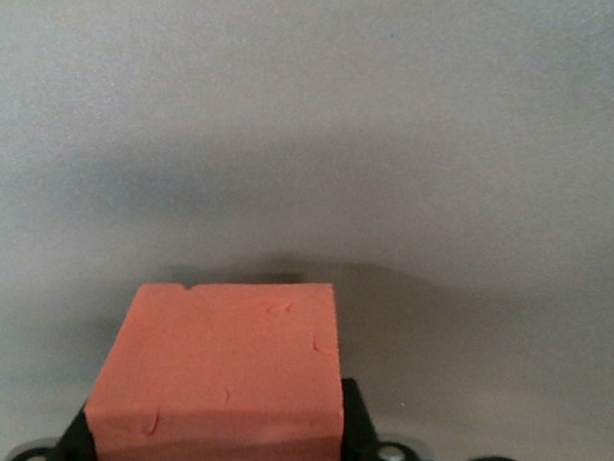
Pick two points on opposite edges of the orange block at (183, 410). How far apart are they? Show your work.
Real size ≈ 6.0 cm
Endpoints: (86, 410), (341, 410)
Size in the image = 341 - 86 = 255 px
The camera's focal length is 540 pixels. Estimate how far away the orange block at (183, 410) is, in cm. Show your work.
Distance = focal length · real size / size in the image = 540 · 6.0 / 255 = 12.7 cm
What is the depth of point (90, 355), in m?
0.212
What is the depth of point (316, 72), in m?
0.174
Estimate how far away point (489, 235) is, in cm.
18.3
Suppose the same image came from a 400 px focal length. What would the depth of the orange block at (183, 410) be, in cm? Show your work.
Distance = focal length · real size / size in the image = 400 · 6.0 / 255 = 9.4 cm
